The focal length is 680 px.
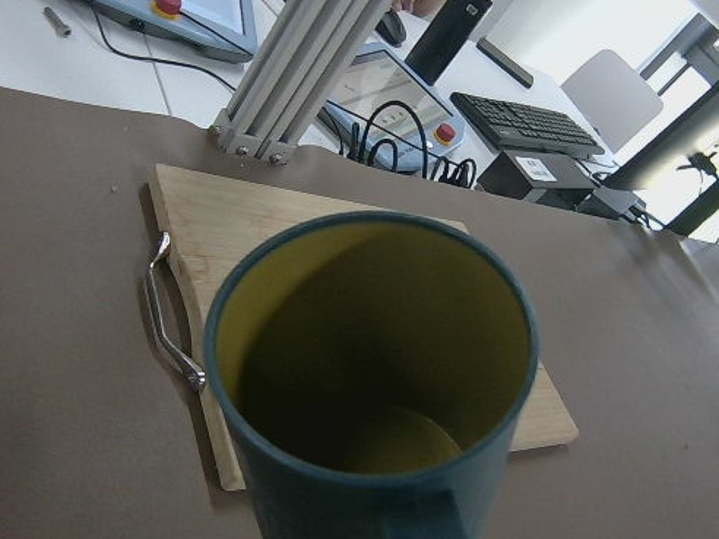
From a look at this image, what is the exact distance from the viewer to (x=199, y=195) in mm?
495

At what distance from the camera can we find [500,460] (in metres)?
0.149

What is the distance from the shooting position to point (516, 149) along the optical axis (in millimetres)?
1233

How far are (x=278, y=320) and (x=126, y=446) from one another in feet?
0.694

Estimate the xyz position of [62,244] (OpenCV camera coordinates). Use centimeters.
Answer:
(-18.0, -1.5, 42.2)

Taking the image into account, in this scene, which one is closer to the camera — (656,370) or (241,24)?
(656,370)

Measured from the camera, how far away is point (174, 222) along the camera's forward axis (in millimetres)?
463

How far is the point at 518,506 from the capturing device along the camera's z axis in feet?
1.632

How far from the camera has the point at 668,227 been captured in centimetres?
121.0

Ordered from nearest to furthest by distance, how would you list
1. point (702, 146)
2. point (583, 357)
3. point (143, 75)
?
point (583, 357), point (143, 75), point (702, 146)

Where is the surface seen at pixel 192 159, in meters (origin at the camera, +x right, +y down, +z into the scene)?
(-0.131, -0.086, 0.537)

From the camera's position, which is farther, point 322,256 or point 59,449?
point 59,449

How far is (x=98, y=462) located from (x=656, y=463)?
513 mm

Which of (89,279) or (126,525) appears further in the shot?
(89,279)

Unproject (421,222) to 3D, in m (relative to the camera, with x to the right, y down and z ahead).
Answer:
(0.016, -0.012, 0.177)

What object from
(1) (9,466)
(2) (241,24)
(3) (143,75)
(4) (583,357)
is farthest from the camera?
(2) (241,24)

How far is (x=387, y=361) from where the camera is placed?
0.690ft

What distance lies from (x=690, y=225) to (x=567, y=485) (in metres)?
0.804

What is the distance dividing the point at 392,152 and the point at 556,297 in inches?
10.47

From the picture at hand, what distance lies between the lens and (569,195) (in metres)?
1.123

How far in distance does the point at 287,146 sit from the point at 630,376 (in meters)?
0.439

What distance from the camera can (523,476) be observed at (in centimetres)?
52.2

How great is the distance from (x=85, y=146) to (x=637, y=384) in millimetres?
585
